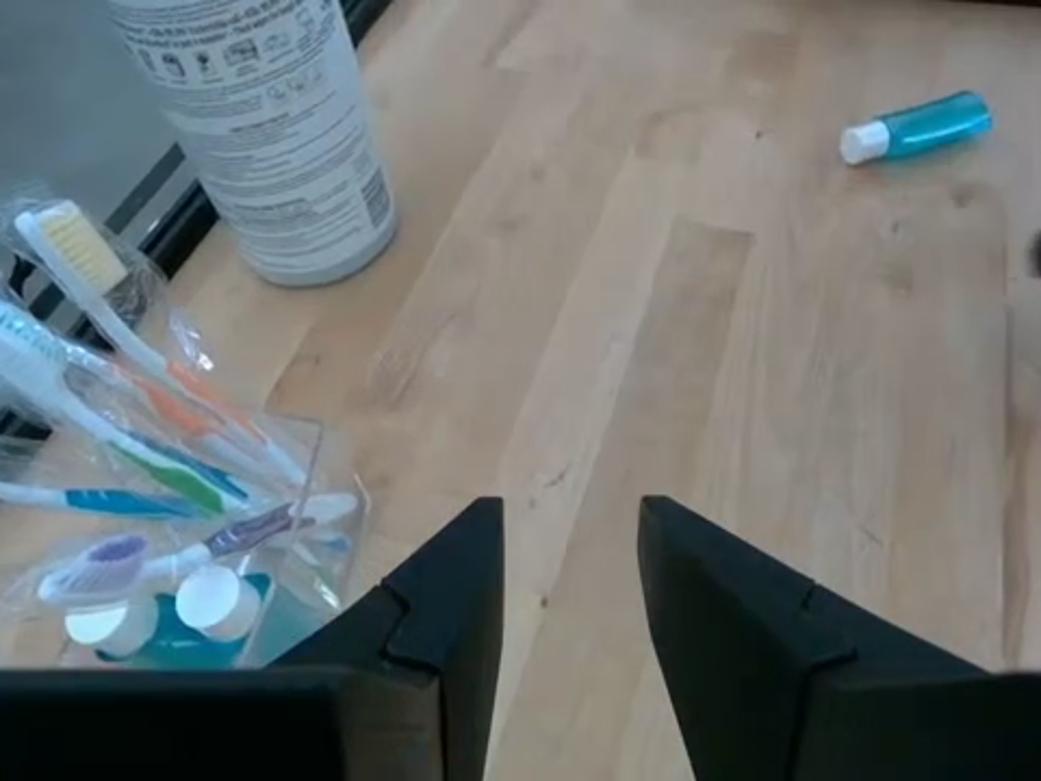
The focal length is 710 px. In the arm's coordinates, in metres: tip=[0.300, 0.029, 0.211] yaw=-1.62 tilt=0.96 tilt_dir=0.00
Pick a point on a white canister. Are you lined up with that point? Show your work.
White canister: pixel (248, 61)
Spot straight below the gripper: (563, 747)
Offset right in the image ≈ -0.128 m
Offset up in the image ≈ 0.253 m
Image right, in the arm's axes = (cos(yaw), sin(yaw)) = (cos(-1.62), sin(-1.62)) = (-0.049, -0.999)
Image up, in the arm's axes = (-sin(yaw), cos(yaw)) = (0.999, -0.049)
Move = offset right × image right + offset up × image up = -0.128 × (-0.049, -0.999) + 0.253 × (0.999, -0.049) = (0.259, 0.115) m
New position = tip + move = (0.300, 0.029) + (0.259, 0.115) = (0.559, 0.144) m
Distance to move = √(0.259² + 0.115²) = 0.283 m
Lined up (within 0.02 m)? 0.283 ≥ 0.02, so no
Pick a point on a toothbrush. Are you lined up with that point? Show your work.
Toothbrush: pixel (16, 348)
Spot straight below the gripper: (563, 747)
Offset right in the image ≈ -0.173 m
Offset up in the image ≈ 0.096 m
Image right, in the arm's axes = (cos(yaw), sin(yaw)) = (cos(-1.62), sin(-1.62)) = (-0.049, -0.999)
Image up, in the arm's axes = (-sin(yaw), cos(yaw)) = (0.999, -0.049)
Move = offset right × image right + offset up × image up = -0.173 × (-0.049, -0.999) + 0.096 × (0.999, -0.049) = (0.104, 0.168) m
New position = tip + move = (0.300, 0.029) + (0.104, 0.168) = (0.404, 0.197) m
Distance to move = √(0.104² + 0.168²) = 0.198 m
Lined up (within 0.02 m)? 0.198 ≥ 0.02, so no
